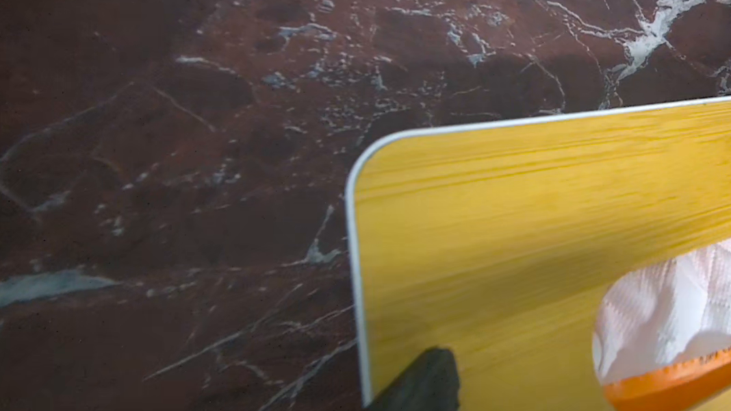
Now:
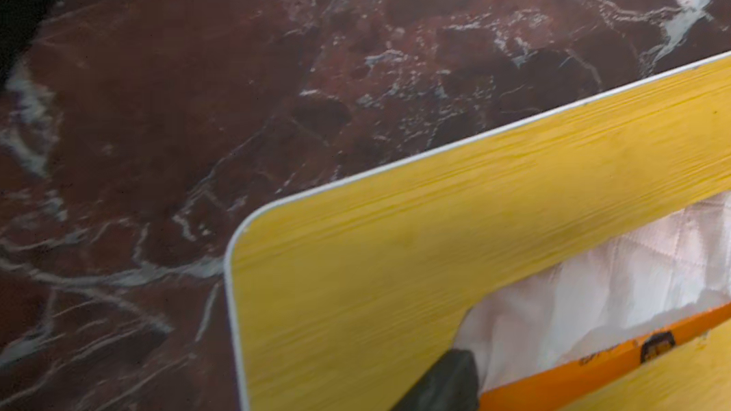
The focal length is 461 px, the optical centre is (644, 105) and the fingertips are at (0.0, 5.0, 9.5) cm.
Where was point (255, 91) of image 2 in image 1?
[103, 47]
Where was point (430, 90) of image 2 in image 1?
[365, 78]
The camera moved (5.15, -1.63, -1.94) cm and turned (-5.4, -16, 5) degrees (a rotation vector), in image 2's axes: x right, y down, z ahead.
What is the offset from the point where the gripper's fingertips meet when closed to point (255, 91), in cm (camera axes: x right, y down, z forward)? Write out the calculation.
In image 1: (103, 47)
Lens distortion: small
Without the rotation = (103, 47) rotated by (5.4, 16, -5) degrees = (331, 53)
Disparity in x = 331 − 255 = 76 px
Pixels from centre = 331 − 644 = -313 px
Depth = (focal length × move right − pixels from centre × move ahead) / disparity = (461 × 5.15 − (-313) × (-1.94)) / 76 = (2374.15 − 607.22) / 76 = 1766.93 / 76 = 23.2 cm
Right of the camera = (x − centre x) × depth / focal length = (255 − 644) × 23.2 / 461 = -19.6 cm
Down from the camera = (y − centre y) × depth / focal length = (91 − 105) × 23.2 / 461 = -0.7 cm
From the fingertips = (right, down, depth) − fingertips = (-19.6, -0.7, 23.2) − (0.0, 5.0, 9.5) = (-19.6, -5.7, 13.7) cm
Would closing now pinch that exact spot? no
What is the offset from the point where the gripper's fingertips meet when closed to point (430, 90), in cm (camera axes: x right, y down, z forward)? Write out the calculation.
In image 1: (365, 78)
Lens distortion: small
Without the rotation = (365, 78) rotated by (5.4, 16, -5) degrees = (515, 56)
Disparity in x = 515 − 430 = 85 px
Pixels from centre = 515 − 644 = -129 px
Depth = (focal length × move right − pixels from centre × move ahead) / disparity = (461 × 5.15 − (-129) × (-1.94)) / 85 = (2374.15 − 250.26) / 85 = 2123.89 / 85 = 25.0 cm
Right of the camera = (x − centre x) × depth / focal length = (430 − 644) × 25.0 / 461 = -11.6 cm
Down from the camera = (y − centre y) × depth / focal length = (90 − 105) × 25.0 / 461 = -0.8 cm
From the fingertips = (right, down, depth) − fingertips = (-11.6, -0.8, 25.0) − (0.0, 5.0, 9.5) = (-11.6, -5.8, 15.5) cm
Would closing now pinch that exact spot? no
